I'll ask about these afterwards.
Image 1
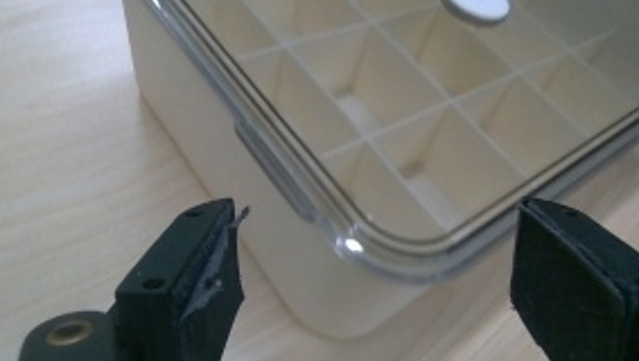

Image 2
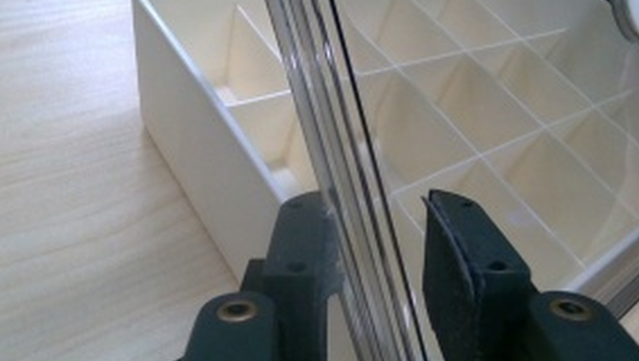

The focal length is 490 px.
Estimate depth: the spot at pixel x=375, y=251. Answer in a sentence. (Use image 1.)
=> It's 13.9 cm away.
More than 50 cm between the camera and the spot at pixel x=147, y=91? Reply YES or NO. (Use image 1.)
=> NO.
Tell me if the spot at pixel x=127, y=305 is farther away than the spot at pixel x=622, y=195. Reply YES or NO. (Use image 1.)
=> NO.
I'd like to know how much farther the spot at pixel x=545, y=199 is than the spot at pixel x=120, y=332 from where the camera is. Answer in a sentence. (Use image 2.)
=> The spot at pixel x=545, y=199 is farther by 7.8 cm.
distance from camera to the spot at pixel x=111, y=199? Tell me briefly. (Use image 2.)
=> Maybe 21.3 cm.
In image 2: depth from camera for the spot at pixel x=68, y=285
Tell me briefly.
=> Approximately 18.5 cm.
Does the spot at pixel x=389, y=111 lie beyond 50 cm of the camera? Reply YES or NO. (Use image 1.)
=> NO.
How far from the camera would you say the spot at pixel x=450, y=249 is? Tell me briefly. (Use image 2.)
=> 8.5 cm from the camera.
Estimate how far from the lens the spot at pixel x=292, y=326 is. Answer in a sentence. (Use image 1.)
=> Its depth is about 20.7 cm.
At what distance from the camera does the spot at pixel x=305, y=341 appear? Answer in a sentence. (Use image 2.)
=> It's roughly 7.4 cm from the lens.
